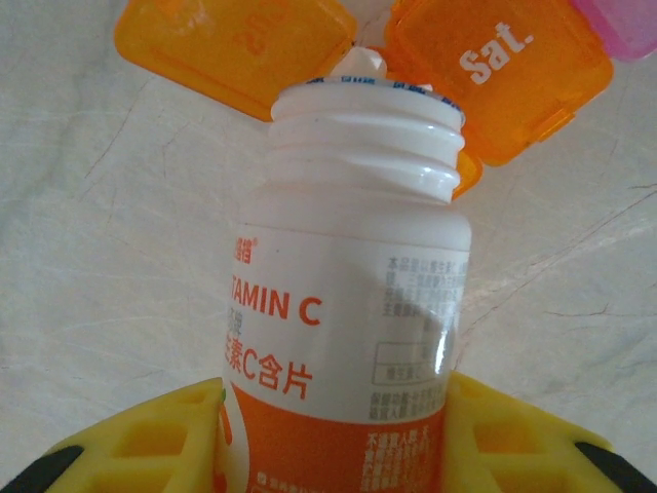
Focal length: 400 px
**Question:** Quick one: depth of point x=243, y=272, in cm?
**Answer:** 7.1cm or so.

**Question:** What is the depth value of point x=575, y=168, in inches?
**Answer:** Point x=575, y=168 sits about 4.1in away.

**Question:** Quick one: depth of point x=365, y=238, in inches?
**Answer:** It's about 2.5in away.

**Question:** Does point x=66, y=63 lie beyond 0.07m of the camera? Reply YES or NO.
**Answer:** YES

